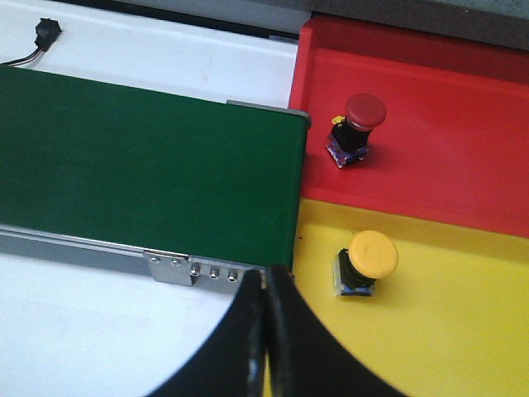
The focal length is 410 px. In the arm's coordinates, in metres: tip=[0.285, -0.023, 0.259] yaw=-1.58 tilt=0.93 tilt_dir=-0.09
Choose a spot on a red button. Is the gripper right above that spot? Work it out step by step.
Red button: at (364, 107)
Where the gripper would land: below the picture
Error right in the picture ≈ 0.107 m
Error up in the picture ≈ 0.226 m
Picture right, in the arm's axes = (cos(yaw), sin(yaw)) = (cos(-1.58), sin(-1.58)) = (-0.009, -1.000)
Picture up, in the arm's axes = (-sin(yaw), cos(yaw)) = (1.000, -0.009)
Move = error right · picture right + error up · picture up = 0.107 · (-0.009, -1.000) + 0.226 · (1.000, -0.009) = (0.225, -0.109) m
New position = tip + move = (0.285, -0.023) + (0.225, -0.109) = (0.510, -0.132) m
Distance to move = √(0.225² + (-0.109)²) = 0.250 m
Lined up (within 0.02 m)? 0.250 ≥ 0.02, so no
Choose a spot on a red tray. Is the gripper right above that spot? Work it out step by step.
Red tray: at (447, 160)
Where the gripper would land: below the picture
Error right in the picture ≈ 0.222 m
Error up in the picture ≈ 0.228 m
Picture right, in the arm's axes = (cos(yaw), sin(yaw)) = (cos(-1.58), sin(-1.58)) = (-0.009, -1.000)
Picture up, in the arm's axes = (-sin(yaw), cos(yaw)) = (1.000, -0.009)
Move = error right · picture right + error up · picture up = 0.222 · (-0.009, -1.000) + 0.228 · (1.000, -0.009) = (0.226, -0.224) m
New position = tip + move = (0.285, -0.023) + (0.226, -0.224) = (0.511, -0.247) m
Distance to move = √(0.226² + (-0.224)²) = 0.318 m
Lined up (within 0.02 m)? 0.318 ≥ 0.02, so no
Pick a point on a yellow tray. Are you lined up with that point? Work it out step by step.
Yellow tray: at (441, 330)
Where the gripper would land: below the picture
Error right in the picture ≈ 0.175 m
Error up in the picture ≈ 0.052 m
Picture right, in the arm's axes = (cos(yaw), sin(yaw)) = (cos(-1.58), sin(-1.58)) = (-0.009, -1.000)
Picture up, in the arm's axes = (-sin(yaw), cos(yaw)) = (1.000, -0.009)
Move = error right · picture right + error up · picture up = 0.175 · (-0.009, -1.000) + 0.052 · (1.000, -0.009) = (0.050, -0.175) m
New position = tip + move = (0.285, -0.023) + (0.050, -0.175) = (0.335, -0.198) m
Distance to move = √(0.050² + (-0.175)²) = 0.182 m
Lined up (within 0.02 m)? 0.182 ≥ 0.02, so no
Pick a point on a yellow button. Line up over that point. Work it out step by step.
Yellow button: at (374, 254)
Where the gripper would land: below the picture
Error right in the picture ≈ 0.098 m
Error up in the picture ≈ 0.089 m
Picture right, in the arm's axes = (cos(yaw), sin(yaw)) = (cos(-1.58), sin(-1.58)) = (-0.009, -1.000)
Picture up, in the arm's axes = (-sin(yaw), cos(yaw)) = (1.000, -0.009)
Move = error right · picture right + error up · picture up = 0.098 · (-0.009, -1.000) + 0.089 · (1.000, -0.009) = (0.088, -0.099) m
New position = tip + move = (0.285, -0.023) + (0.088, -0.099) = (0.373, -0.122) m
Distance to move = √(0.088² + (-0.099)²) = 0.132 m
Already lined up (within 0.02 m)? 0.132 ≥ 0.02, so no
